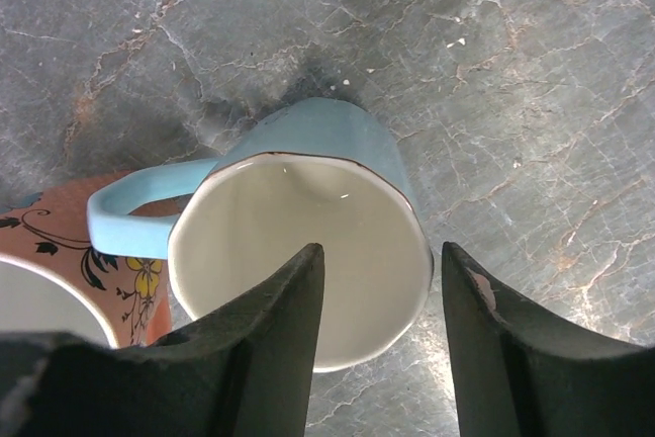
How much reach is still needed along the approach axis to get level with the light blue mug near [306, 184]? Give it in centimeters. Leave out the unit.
7.5
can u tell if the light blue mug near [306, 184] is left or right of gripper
left
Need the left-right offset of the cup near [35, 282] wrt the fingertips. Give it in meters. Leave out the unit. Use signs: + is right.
-0.118
